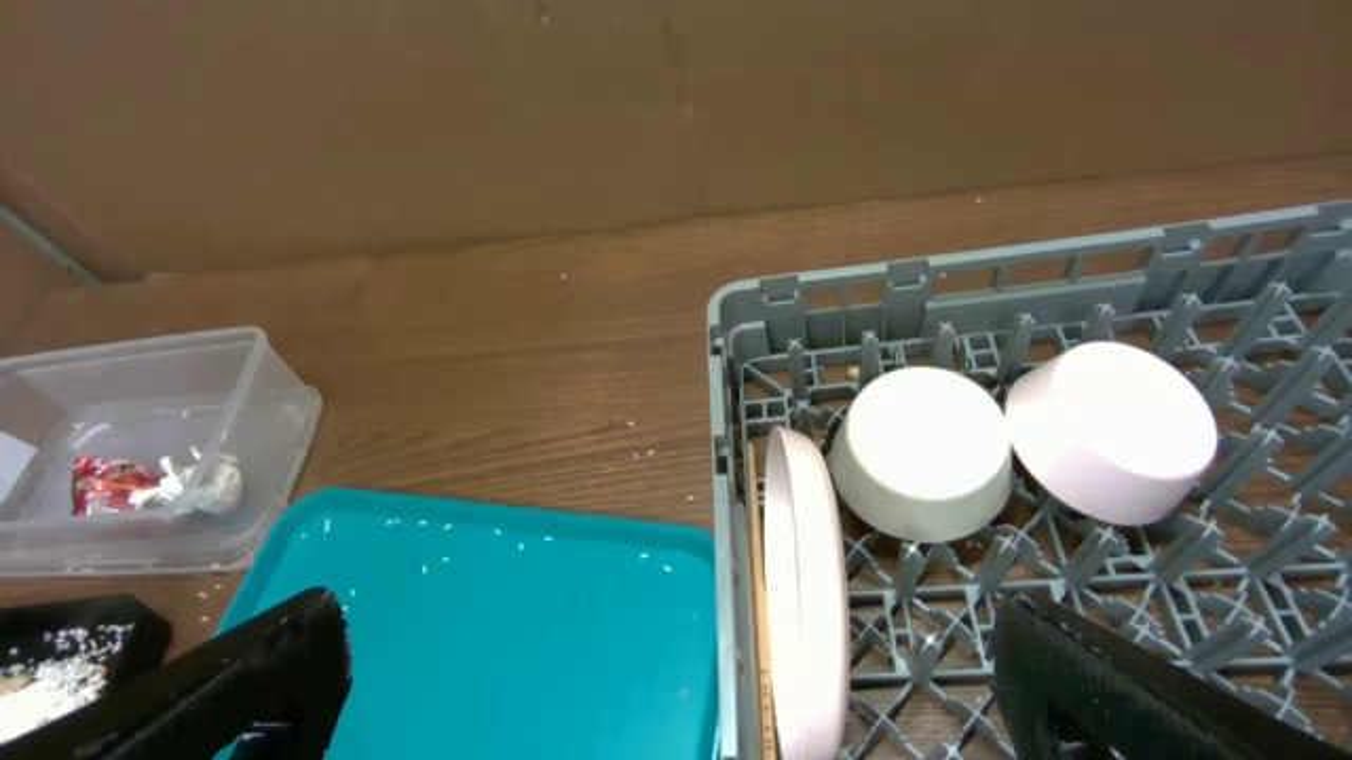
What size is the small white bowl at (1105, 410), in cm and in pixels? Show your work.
Real span: about 11.0 cm
Edge pixels: (1050, 489), (1173, 367)
Span in the image = sqrt((1173 - 1050)^2 + (489 - 367)^2) = 173 px
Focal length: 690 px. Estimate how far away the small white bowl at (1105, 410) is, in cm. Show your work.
Depth = focal length * real span / span in the image = 690 * 11.0 / 173 = 43.9 cm
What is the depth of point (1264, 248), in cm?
49.3
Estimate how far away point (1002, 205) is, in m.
0.657
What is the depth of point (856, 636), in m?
0.450
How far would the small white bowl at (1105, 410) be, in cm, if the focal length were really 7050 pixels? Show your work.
Depth = focal length * real span / span in the image = 7050 * 11.0 / 173 = 448.3 cm
